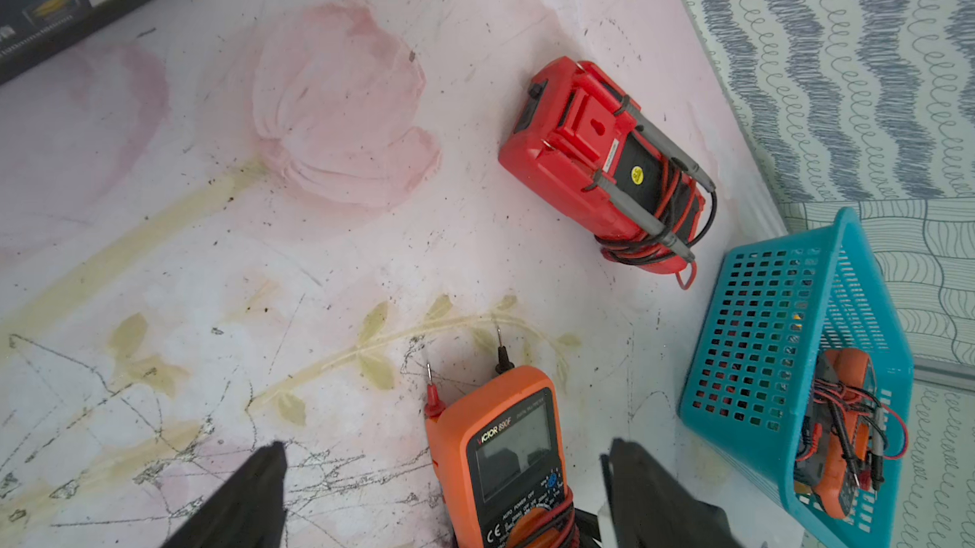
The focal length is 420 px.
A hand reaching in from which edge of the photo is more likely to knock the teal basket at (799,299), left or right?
right
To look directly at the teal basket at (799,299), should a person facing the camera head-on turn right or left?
left
